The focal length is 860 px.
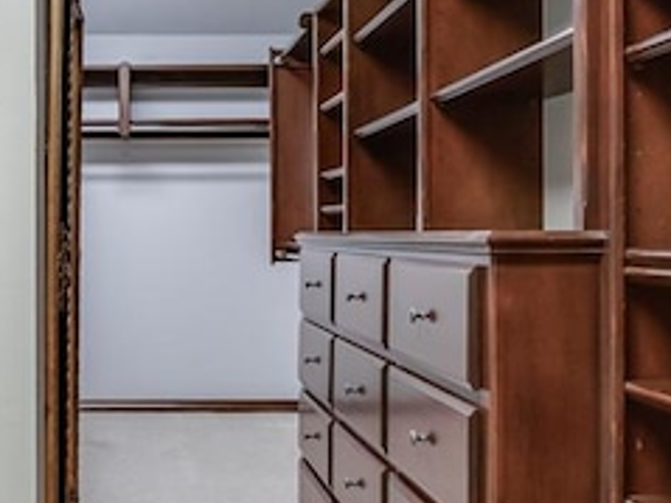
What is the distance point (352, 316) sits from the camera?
2.54m

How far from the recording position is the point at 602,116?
1.67 meters

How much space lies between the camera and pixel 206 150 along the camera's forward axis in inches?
213

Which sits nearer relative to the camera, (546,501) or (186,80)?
(546,501)

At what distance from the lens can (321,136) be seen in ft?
12.7

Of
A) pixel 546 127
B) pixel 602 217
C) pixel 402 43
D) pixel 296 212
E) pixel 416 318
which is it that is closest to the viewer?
pixel 602 217

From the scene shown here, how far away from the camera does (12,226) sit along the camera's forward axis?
6.12ft

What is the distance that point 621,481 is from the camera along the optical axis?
5.39 ft

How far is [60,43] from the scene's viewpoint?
1.93 meters

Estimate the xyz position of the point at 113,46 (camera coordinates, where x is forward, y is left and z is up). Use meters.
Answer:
(5.30, 1.42, 1.31)

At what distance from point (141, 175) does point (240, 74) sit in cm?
88

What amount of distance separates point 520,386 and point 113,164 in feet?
13.4

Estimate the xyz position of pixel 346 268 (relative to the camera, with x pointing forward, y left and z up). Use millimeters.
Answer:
(2595, -16, -48)

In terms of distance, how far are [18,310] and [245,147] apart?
12.1ft

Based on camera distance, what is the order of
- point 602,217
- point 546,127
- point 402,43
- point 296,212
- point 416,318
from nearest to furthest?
point 602,217, point 416,318, point 546,127, point 402,43, point 296,212

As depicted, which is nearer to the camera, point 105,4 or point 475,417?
point 475,417

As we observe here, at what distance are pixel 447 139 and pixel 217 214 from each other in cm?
312

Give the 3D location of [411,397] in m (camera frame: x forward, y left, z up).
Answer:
(2.05, -0.16, -0.33)

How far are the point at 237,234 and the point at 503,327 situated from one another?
3933 millimetres

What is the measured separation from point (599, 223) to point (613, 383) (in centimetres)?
29

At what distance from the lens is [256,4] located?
17.3ft

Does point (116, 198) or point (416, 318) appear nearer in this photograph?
point (416, 318)

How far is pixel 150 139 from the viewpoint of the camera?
5286 mm
